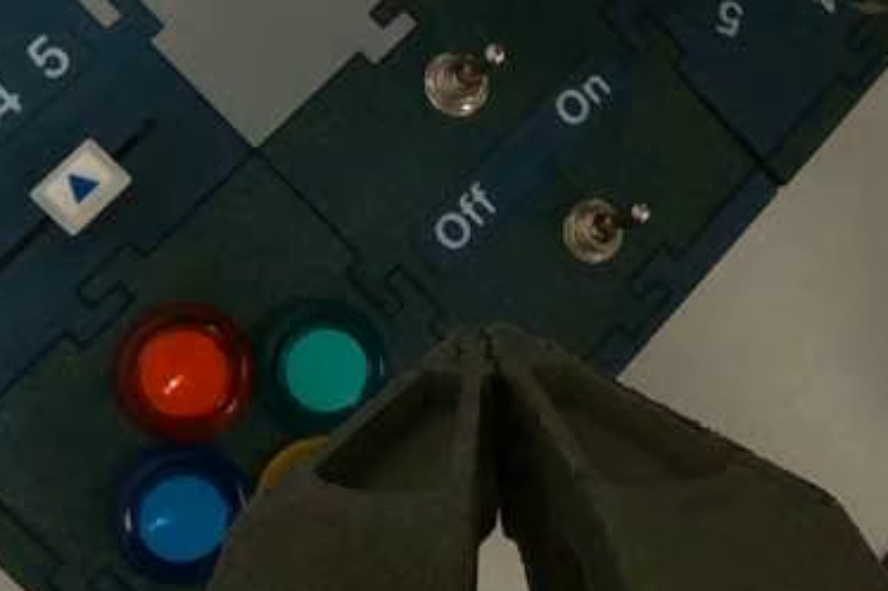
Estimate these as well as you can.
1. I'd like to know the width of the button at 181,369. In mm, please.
32
